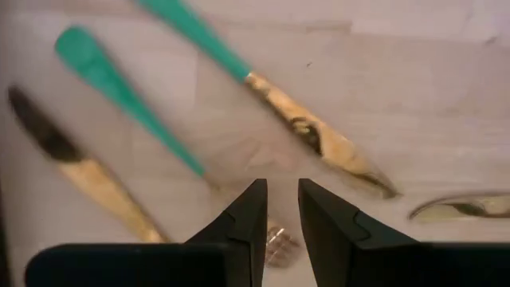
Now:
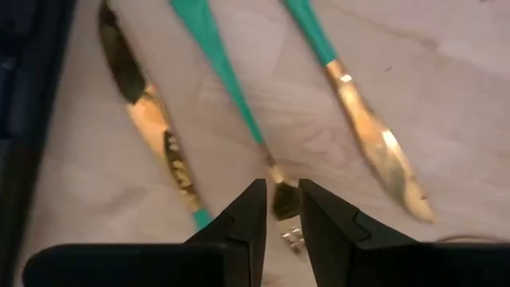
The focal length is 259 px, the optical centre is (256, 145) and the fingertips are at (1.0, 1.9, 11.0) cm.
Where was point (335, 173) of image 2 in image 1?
[289, 178]
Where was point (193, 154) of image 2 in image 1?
[145, 200]
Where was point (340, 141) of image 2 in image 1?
[283, 148]
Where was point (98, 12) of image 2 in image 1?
[7, 96]
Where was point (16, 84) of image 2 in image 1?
out of view
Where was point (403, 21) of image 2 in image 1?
[308, 15]
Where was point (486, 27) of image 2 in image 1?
out of view
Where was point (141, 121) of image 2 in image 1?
[88, 186]
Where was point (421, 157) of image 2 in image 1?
[369, 138]
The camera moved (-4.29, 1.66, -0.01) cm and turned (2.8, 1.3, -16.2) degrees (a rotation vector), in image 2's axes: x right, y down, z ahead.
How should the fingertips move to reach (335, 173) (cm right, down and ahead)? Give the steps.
In image 1: (289, 178)
Lens distortion: small
Without the rotation = (289, 178) rotated by (-2.8, -1.3, 16.2) degrees = (271, 198)
Shift in x = 271 - 335 = -64 px
Pixels from centre = 271 - 256 = 15 px
Depth = (focal length * move right - pixels from centre * move ahead) / shift = (259 * (-4.29) - 15 * (-0.01)) / (-64) = (-1111.11 - (-0.15)) / (-64) = -1110.96 / (-64) = 17.4 cm
Right of the camera = (x - centre x) * depth / focal length = (335 - 256) * 17.4 / 259 = 5.3 cm
Down from the camera = (y - centre y) * depth / focal length = (173 - 145) * 17.4 / 259 = 1.9 cm
From the fingertips = (right, down, depth) - fingertips = (5.3, 1.9, 17.4) - (1.0, 1.9, 11.0) = (4.3, 0.0, 6.4) cm
Between the fingers? no
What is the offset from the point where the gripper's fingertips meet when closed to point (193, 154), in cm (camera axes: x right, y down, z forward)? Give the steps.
In image 1: (145, 200)
Lens distortion: small
Without the rotation = (145, 200) rotated by (-2.8, -1.3, 16.2) degrees = (124, 179)
Shift in x = 124 - 193 = -69 px
Pixels from centre = 124 - 256 = -132 px
Depth = (focal length * move right - pixels from centre * move ahead) / shift = (259 * (-4.29) - (-132) * (-0.01)) / (-69) = (-1111.11 - 1.32) / (-69) = -1112.43 / (-69) = 16.1 cm
Right of the camera = (x - centre x) * depth / focal length = (193 - 256) * 16.1 / 259 = -3.9 cm
Down from the camera = (y - centre y) * depth / focal length = (154 - 145) * 16.1 / 259 = 0.6 cm
From the fingertips = (right, down, depth) - fingertips = (-3.9, 0.6, 16.1) - (1.0, 1.9, 11.0) = (-4.9, -1.3, 5.1) cm
Between the fingers? no
